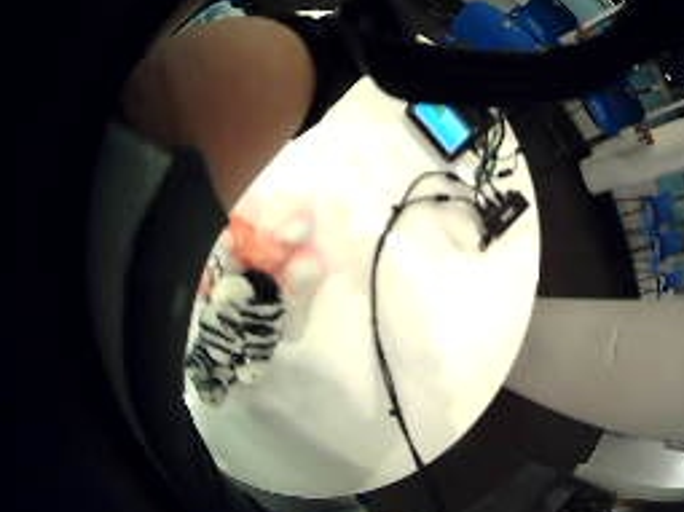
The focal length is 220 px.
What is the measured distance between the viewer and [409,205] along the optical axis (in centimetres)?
31.5

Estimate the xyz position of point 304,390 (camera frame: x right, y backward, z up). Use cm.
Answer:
(-7.0, -28.1, -18.4)

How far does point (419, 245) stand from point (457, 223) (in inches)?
3.09

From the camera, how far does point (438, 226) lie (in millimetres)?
318

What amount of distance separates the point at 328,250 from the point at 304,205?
7.0 centimetres

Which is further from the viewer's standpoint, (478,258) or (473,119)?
(478,258)

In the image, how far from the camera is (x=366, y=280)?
11.99 inches

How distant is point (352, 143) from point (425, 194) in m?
0.143

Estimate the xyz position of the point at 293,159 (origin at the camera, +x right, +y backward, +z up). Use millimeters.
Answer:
(-81, -309, 136)

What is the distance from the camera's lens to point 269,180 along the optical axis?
301 mm

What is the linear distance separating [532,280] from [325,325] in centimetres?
38.4

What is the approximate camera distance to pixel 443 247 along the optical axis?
1.030ft

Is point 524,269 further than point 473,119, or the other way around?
point 524,269

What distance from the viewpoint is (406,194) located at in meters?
0.317

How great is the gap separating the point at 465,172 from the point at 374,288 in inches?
10.22

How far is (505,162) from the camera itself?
0.330 metres

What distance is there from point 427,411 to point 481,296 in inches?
8.46

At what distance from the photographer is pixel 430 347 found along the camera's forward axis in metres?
0.295

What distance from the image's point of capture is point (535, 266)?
0.311m

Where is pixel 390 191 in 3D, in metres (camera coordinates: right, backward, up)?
(0.070, -0.318, 0.097)
